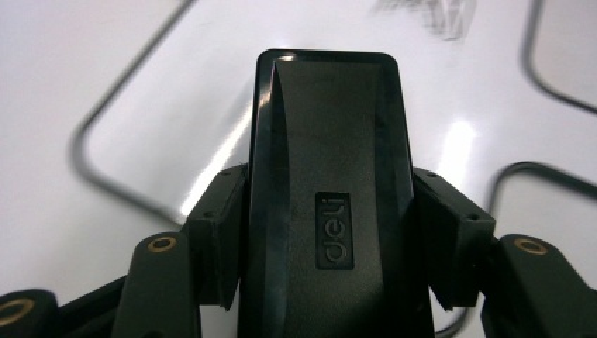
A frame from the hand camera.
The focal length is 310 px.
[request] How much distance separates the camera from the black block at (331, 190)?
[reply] About 81 millimeters.
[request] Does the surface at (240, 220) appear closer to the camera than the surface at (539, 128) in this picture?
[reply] Yep.
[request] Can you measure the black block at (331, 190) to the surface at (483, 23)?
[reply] About 140 millimeters.
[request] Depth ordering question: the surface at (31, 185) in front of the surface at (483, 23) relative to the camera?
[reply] Yep.
